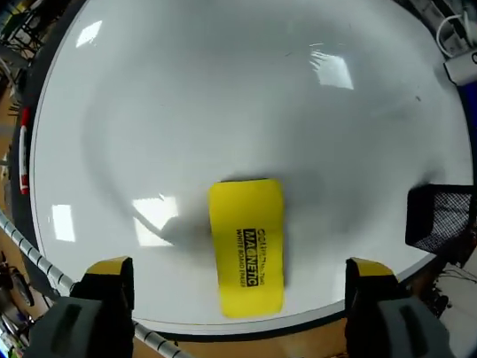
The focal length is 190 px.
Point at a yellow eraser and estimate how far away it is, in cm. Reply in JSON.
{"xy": [247, 207], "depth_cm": 12.3}
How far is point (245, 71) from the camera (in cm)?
14.7
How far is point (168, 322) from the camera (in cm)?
14.3
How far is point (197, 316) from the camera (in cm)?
14.5
